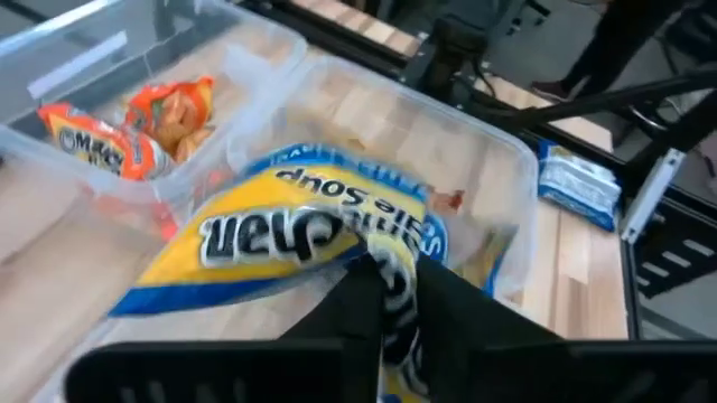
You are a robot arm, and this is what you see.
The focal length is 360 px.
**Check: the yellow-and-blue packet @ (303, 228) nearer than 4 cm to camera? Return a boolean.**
false

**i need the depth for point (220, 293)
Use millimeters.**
102 mm

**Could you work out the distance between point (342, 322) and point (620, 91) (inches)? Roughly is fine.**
27 in

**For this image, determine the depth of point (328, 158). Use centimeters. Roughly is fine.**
12 cm

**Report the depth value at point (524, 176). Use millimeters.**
367 mm

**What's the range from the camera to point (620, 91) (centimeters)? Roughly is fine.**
57 cm

